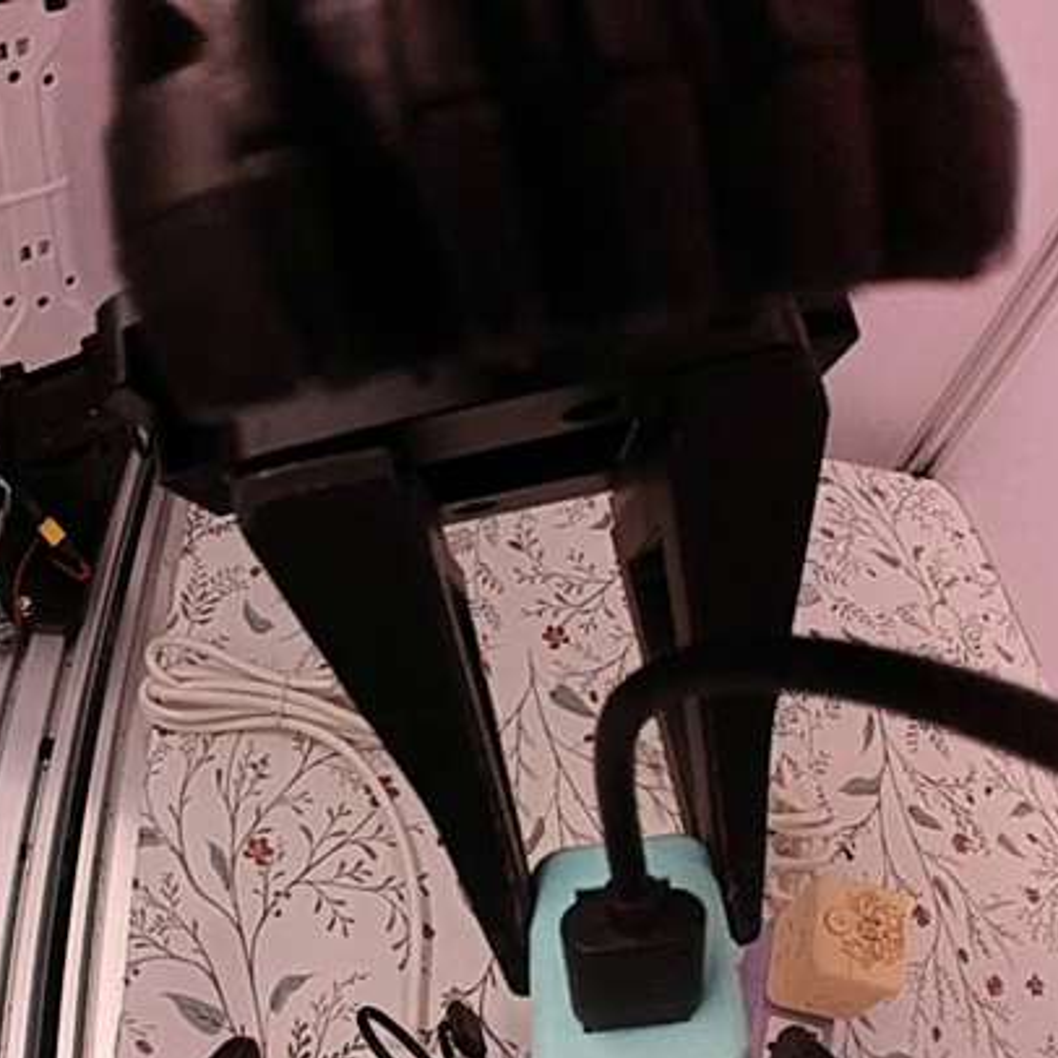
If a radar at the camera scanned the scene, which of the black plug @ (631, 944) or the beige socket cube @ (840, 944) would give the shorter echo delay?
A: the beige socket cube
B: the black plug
B
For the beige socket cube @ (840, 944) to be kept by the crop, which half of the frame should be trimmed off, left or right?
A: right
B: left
B
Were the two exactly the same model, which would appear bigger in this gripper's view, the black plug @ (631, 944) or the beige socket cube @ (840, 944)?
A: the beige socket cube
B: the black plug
B
